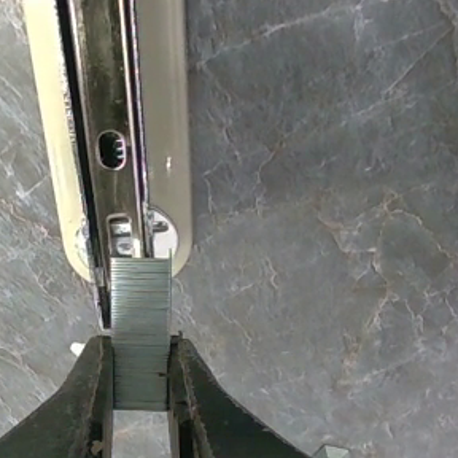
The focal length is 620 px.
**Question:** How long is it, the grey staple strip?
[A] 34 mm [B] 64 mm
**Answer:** [A]

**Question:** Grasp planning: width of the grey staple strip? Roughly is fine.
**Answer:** 12 mm

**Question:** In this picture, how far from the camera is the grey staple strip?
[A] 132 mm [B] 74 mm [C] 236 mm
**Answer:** [A]

